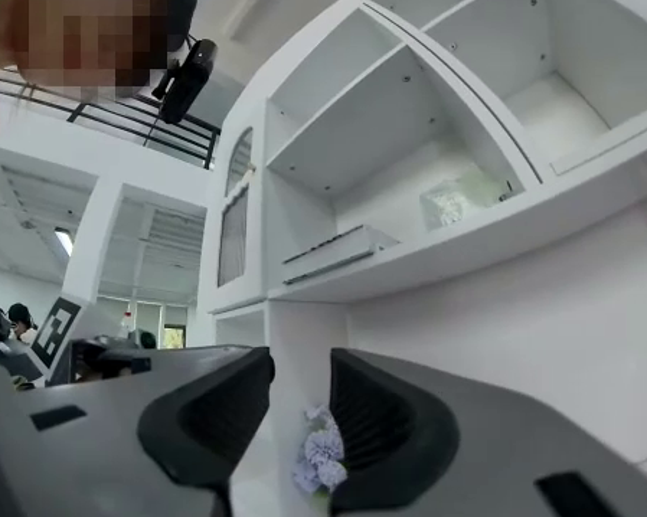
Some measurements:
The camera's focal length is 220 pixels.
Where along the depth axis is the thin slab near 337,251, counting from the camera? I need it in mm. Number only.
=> 278
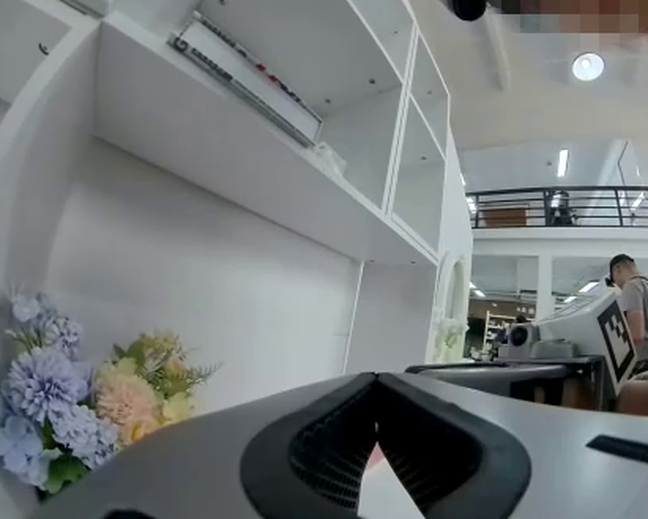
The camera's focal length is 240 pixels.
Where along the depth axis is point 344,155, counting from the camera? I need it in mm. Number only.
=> 468
